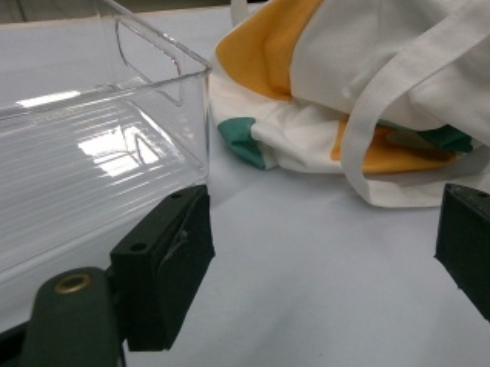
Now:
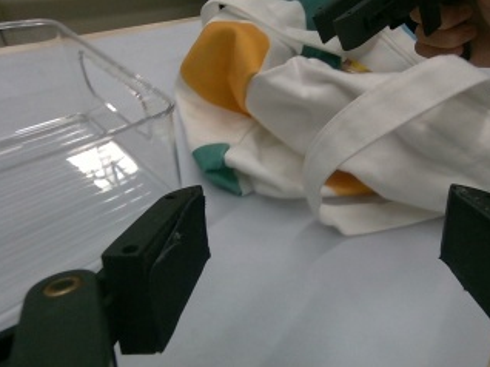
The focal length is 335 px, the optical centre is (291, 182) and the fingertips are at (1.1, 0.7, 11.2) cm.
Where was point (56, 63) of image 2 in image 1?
[89, 36]
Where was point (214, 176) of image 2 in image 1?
[239, 148]
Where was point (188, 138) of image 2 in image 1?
[213, 112]
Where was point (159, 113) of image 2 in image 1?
[194, 73]
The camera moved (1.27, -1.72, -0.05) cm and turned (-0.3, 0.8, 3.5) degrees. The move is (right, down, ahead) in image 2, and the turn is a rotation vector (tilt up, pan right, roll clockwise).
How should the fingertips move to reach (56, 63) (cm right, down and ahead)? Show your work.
In image 1: (89, 36)
Lens distortion: small
Without the rotation = (89, 36) rotated by (0.3, -0.8, -3.5) degrees = (73, 46)
Disparity in x = 73 - 56 = 17 px
Pixels from centre = 73 - 291 = -218 px
Depth = (focal length · move right - pixels from centre · move ahead) / disparity = (335 · 1.27 - (-218) · (-0.05)) / 17 = (425.45 - 10.9) / 17 = 414.55 / 17 = 24.4 cm
Right of the camera ≈ -17.4 cm
Down from the camera ≈ -8.8 cm
From the fingertips = (right, down, depth) - fingertips = (-17.4, -8.8, 24.4) - (1.1, 0.7, 11.2) = (-18.5, -9.5, 13.2) cm
Is that point where the fingertips would close? no
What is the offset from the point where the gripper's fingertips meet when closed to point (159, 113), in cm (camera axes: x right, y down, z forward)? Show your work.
In image 1: (194, 73)
Lens distortion: small
Without the rotation = (194, 73) rotated by (0.3, -0.8, -3.5) degrees = (182, 77)
Disparity in y = 77 - 113 = -36 px
Pixels from centre = 77 - 182 = -105 px
Depth = (focal length · move down - pixels from centre · move ahead) / disparity = (335 · (-1.72) - (-105) · (-0.05)) / (-36) = (-576.2 - 5.25) / (-36) = -581.45 / (-36) = 16.2 cm
Right of the camera = (x - centre x) · depth / focal length = (159 - 291) · 16.2 / 335 = -6.4 cm
Down from the camera = (y - centre y) · depth / focal length = (113 - 182) · 16.2 / 335 = -3.3 cm
From the fingertips = (right, down, depth) - fingertips = (-6.4, -3.3, 16.2) - (1.1, 0.7, 11.2) = (-7.5, -4.0, 5.0) cm
Is that point where the fingertips would close? no
